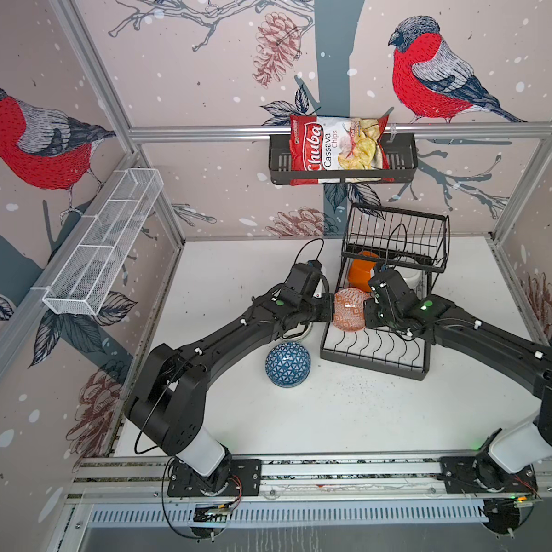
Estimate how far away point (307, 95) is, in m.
0.905
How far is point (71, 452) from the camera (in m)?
0.749
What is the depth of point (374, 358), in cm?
91.0
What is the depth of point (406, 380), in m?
0.881
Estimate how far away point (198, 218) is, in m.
1.209
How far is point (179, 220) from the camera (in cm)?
121.3
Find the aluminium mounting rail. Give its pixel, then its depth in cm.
(311, 475), 76.0 cm
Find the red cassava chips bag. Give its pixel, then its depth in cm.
(317, 143), 87.9 cm
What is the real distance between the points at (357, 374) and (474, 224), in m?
0.707
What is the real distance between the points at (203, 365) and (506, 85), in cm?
98.8
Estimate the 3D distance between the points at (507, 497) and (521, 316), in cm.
51.2
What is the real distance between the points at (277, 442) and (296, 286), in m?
0.407
